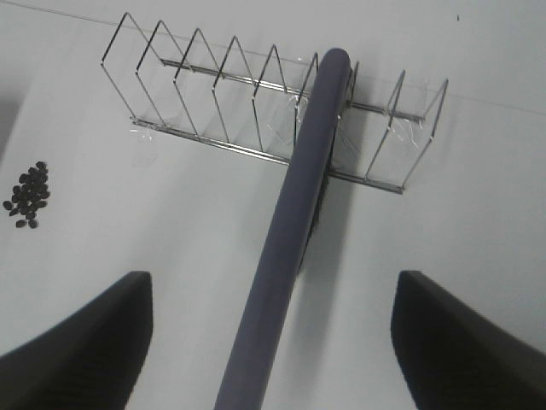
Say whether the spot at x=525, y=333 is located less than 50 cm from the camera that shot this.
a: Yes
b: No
a

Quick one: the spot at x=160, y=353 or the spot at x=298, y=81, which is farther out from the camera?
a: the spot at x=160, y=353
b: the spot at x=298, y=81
b

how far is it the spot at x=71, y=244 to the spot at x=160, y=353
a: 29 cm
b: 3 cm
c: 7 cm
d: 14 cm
d

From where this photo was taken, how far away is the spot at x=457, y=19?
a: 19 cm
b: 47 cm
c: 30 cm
b

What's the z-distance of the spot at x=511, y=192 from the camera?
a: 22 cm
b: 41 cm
b

